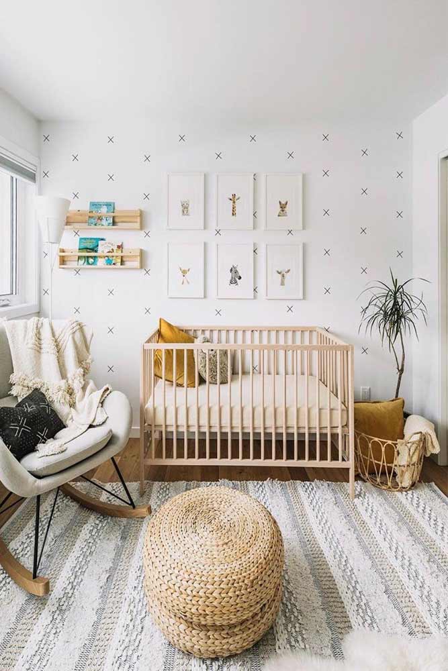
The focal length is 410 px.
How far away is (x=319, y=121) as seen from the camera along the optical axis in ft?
10.0

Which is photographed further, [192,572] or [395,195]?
[395,195]

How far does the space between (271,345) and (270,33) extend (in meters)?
1.58

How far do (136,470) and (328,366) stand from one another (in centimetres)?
141

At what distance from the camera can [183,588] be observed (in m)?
1.26

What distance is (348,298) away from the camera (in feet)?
10.4

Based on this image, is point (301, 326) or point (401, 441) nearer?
point (401, 441)

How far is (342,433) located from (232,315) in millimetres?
1224

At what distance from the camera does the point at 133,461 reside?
9.18 feet

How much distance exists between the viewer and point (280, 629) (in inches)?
56.1

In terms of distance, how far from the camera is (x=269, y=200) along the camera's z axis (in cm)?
311

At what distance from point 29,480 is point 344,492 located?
170 cm

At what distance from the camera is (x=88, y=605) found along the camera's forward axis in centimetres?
153

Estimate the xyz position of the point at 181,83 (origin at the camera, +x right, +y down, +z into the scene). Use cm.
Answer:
(-26, -153, 251)

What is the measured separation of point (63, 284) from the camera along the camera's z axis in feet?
10.5

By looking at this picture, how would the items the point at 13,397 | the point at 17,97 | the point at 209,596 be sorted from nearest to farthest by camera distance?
the point at 209,596, the point at 13,397, the point at 17,97

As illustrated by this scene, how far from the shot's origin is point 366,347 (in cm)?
318

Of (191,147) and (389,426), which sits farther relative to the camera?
(191,147)

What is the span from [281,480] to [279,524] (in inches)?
19.6

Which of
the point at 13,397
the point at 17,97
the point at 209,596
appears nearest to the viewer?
the point at 209,596

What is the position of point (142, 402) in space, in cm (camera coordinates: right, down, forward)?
(-47, 39, 239)

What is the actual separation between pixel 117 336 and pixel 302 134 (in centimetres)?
207

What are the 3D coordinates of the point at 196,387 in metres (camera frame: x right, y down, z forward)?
(-0.16, 0.29, 2.33)
